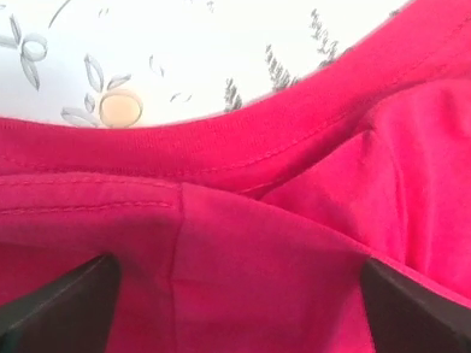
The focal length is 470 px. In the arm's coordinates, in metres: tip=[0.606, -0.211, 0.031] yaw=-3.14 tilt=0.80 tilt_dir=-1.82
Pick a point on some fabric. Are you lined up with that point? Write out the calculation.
Fabric: at (242, 221)
Where the gripper would land if lowered vertically: (235, 267)
Gap right in the image ≈ 0.000 m
Gap up in the image ≈ 0.016 m
Image right, in the arm's axes = (cos(yaw), sin(yaw)) = (cos(-3.14), sin(-3.14)) = (-1.000, -0.002)
Image up, in the arm's axes = (-sin(yaw), cos(yaw)) = (0.002, -1.000)
Move = gap right · image right + gap up · image up = 0.000 · (-1.000, -0.002) + 0.016 · (0.002, -1.000) = (0.000, -0.016) m
Goal = tip + move = (0.606, -0.211) + (0.000, -0.016) = (0.606, -0.227) m
Distance to move = √(0.000² + (-0.016)²) = 0.016 m
Lined up (within 0.02 m)? 0.016 < 0.02, so yes
